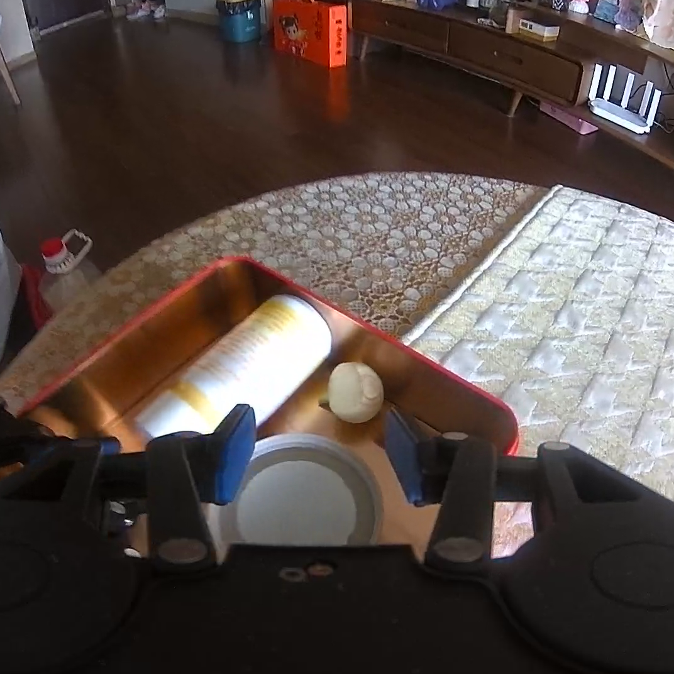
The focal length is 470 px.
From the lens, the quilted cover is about 11 in away.
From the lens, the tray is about 8 in away.
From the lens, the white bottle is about 9 in away.
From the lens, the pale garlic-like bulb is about 9 in away.
